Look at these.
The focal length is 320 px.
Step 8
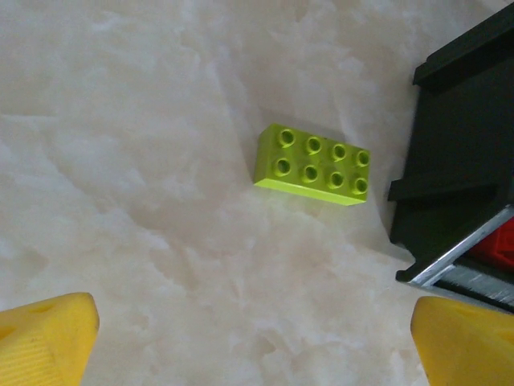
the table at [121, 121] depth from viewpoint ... 16.2 centimeters
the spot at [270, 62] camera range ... 19.6 centimeters
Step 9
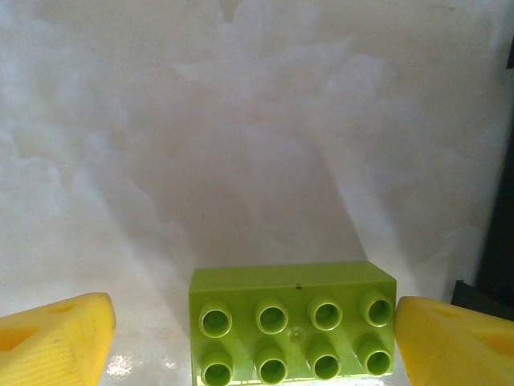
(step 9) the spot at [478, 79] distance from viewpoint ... 11.2 centimeters
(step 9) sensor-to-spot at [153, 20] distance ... 10.1 centimeters
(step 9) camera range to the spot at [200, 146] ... 10.6 centimeters
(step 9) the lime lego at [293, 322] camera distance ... 9.3 centimeters
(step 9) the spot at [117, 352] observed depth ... 11.0 centimeters
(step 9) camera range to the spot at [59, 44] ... 9.9 centimeters
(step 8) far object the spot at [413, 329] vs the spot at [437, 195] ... the spot at [437, 195]
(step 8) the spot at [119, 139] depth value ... 16.1 centimeters
